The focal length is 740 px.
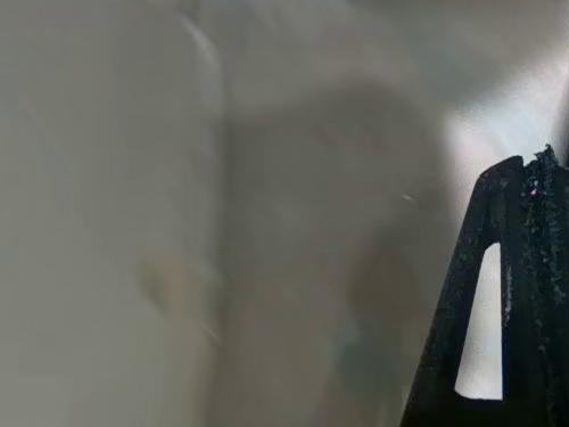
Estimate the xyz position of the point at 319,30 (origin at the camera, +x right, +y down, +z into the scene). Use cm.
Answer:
(1.7, -8.7, 35.2)

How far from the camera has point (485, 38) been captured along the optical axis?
331mm

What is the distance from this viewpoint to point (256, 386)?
275mm

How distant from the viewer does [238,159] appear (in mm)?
326

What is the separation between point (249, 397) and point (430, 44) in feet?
0.578

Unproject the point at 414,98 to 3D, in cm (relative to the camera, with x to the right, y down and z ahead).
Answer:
(5.7, -5.1, 32.1)

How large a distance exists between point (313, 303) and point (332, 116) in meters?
0.087

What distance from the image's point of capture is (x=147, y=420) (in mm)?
263

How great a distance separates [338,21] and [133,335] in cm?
17.5

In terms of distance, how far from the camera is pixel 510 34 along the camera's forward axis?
32.9cm

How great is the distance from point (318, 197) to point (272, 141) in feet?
0.118

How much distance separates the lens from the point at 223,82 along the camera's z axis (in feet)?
1.143

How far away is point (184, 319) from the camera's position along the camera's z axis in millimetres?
288

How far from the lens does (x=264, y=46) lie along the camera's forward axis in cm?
35.5

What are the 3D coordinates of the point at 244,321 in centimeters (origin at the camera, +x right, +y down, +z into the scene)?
(-1.4, 4.1, 28.9)

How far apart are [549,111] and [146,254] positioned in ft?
0.576

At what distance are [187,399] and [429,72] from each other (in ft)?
0.562

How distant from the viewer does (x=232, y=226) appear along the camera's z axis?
31.1cm
